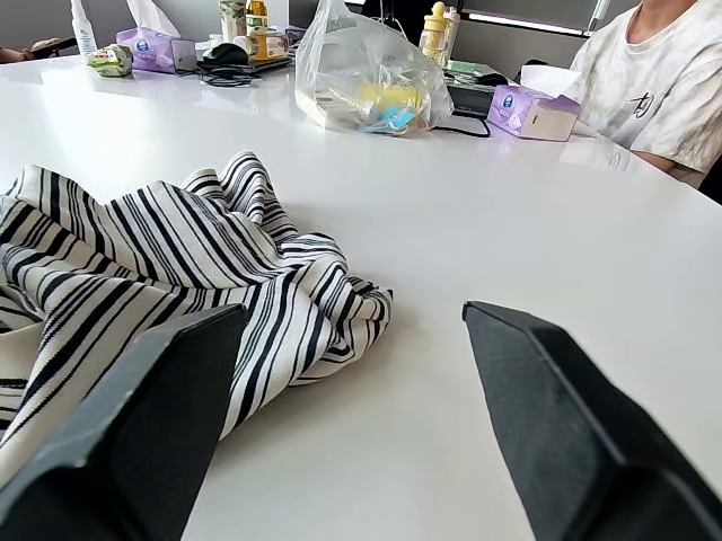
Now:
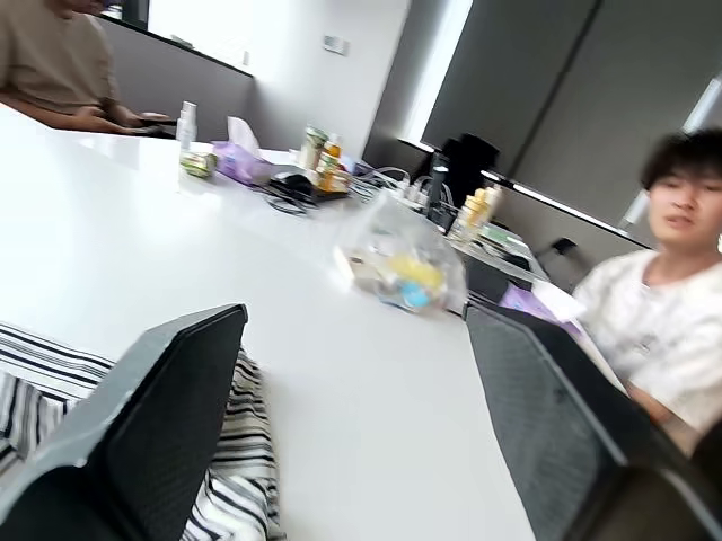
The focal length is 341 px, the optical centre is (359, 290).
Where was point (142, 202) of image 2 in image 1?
[67, 107]
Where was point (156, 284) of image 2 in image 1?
[118, 161]
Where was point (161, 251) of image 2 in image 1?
[110, 137]
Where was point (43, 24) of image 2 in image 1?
out of view
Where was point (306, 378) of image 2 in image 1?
[315, 197]
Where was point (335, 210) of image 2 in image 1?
[281, 78]
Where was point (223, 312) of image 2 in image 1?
on the gripper
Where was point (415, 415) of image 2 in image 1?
[437, 202]
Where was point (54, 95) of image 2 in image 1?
out of view
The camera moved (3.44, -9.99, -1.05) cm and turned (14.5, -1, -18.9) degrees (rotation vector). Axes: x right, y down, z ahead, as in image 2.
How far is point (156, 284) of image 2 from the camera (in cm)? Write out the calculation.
Same point in image 1: (118, 161)
Lens distortion: small
Without the rotation = (118, 161) rotated by (-14.5, 1, 18.9) degrees = (182, 190)
Parallax in y = 190 - 284 = -94 px
Pixels from centre = 190 - 290 = -100 px
Depth = (focal length × move down - pixels from centre × move ahead) / parallax = (341 × (-9.99) - (-100) × (-1.05)) / (-94) = (-3406.59 - 105) / (-94) = -3511.59 / (-94) = 37.4 cm
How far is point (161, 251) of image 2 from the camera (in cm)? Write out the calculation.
Same point in image 1: (110, 137)
Lens distortion: small
Without the rotation = (110, 137) rotated by (-14.5, 1, 18.9) degrees = (185, 170)
Parallax in y = 170 - 251 = -81 px
Pixels from centre = 170 - 290 = -120 px
Depth = (focal length × move down - pixels from centre × move ahead) / parallax = (341 × (-9.99) - (-120) × (-1.05)) / (-81) = (-3406.59 - 126) / (-81) = -3532.59 / (-81) = 43.6 cm
